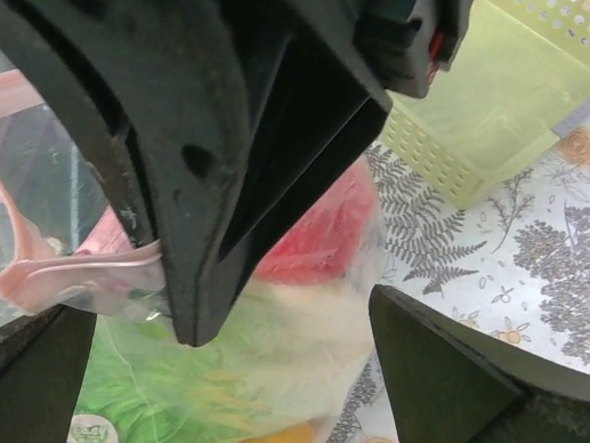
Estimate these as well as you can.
How much larger is the depth of the spot at pixel (438, 402) than that of the spot at pixel (49, 70)? roughly 3 centimetres
How far does the camera sit from the spot at pixel (263, 434)? roughly 24 centimetres
Judging by depth only, is the spot at pixel (387, 239) nearer to the viewer than the spot at pixel (146, 291)? Return a boolean. false
When you look at this photo, can you tell me which of the two, the spot at pixel (259, 190) or the spot at pixel (552, 267), is positioned farther away from the camera that took it? the spot at pixel (552, 267)
